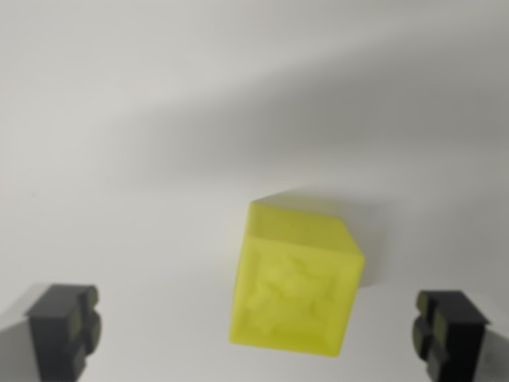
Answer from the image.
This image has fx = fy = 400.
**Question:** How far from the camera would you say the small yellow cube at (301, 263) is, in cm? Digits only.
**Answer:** 18.3

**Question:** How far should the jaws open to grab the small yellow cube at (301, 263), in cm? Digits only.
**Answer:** 5.5

